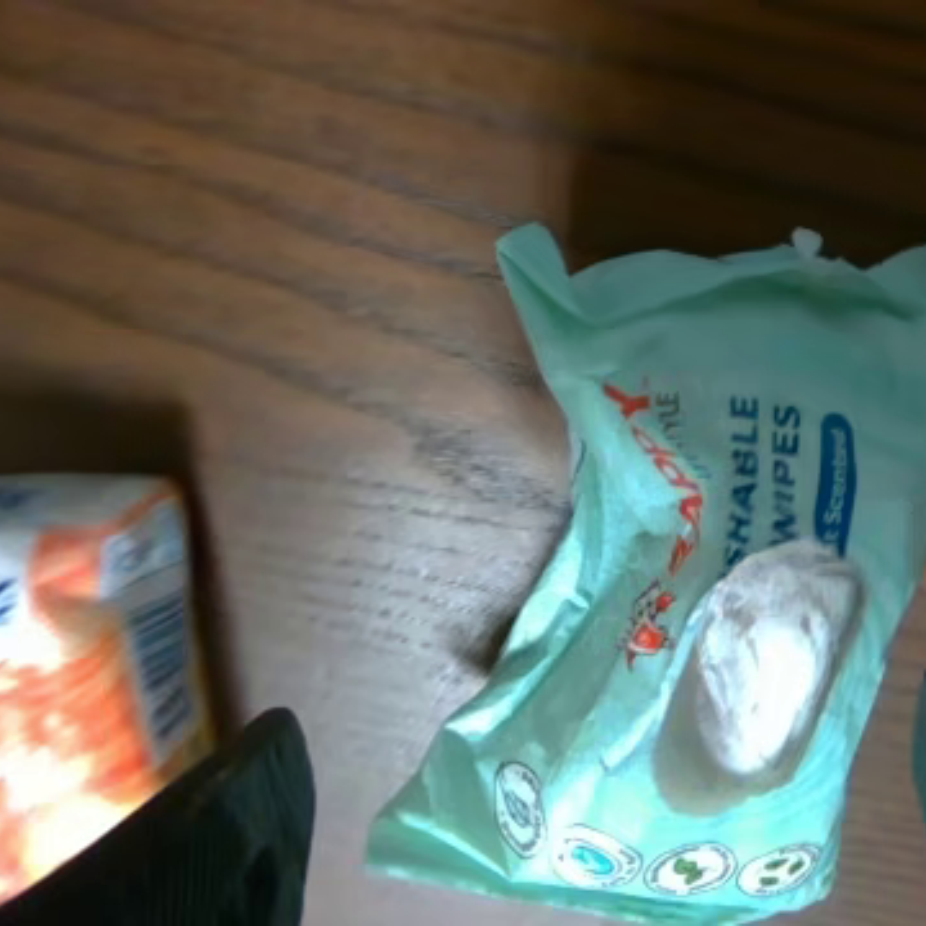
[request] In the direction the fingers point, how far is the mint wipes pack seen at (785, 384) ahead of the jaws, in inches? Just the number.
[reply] 1.1
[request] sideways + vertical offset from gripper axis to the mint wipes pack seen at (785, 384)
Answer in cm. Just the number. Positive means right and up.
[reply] [2.5, 3.6]
